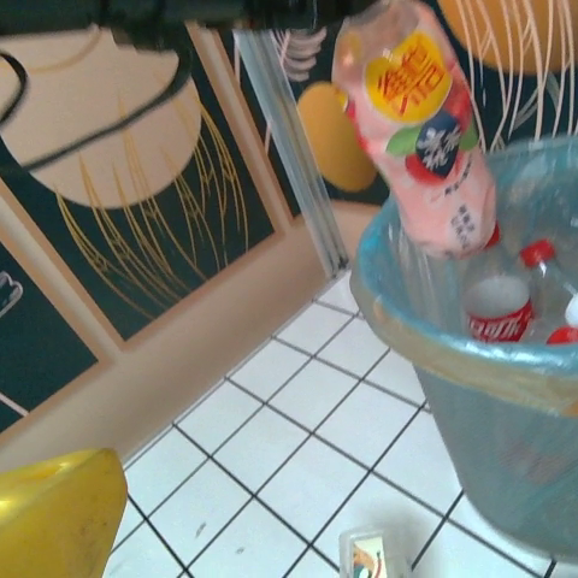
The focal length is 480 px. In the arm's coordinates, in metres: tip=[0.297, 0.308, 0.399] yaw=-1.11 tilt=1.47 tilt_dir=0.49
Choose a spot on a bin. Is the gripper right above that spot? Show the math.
Bin: pixel (561, 385)
Going straight down, the gripper lands: below the image
Offset right in the image ~ 0.076 m
Offset up in the image ~ 0.110 m
Image right, in the arm's axes = (cos(yaw), sin(yaw)) = (cos(-1.11), sin(-1.11)) = (0.445, -0.896)
Image up, in the arm's axes = (-sin(yaw), cos(yaw)) = (0.896, 0.445)
Move = offset right * image right + offset up * image up = 0.076 * (0.445, -0.896) + 0.110 * (0.896, 0.445) = (0.132, -0.019) m
Goal = tip + move = (0.297, 0.308) + (0.132, -0.019) = (0.429, 0.289) m
Length of the move = sqrt(0.132**2 + (-0.019)**2) = 0.133 m
Lined up (within 0.02 m)? 0.133 >= 0.02, so no
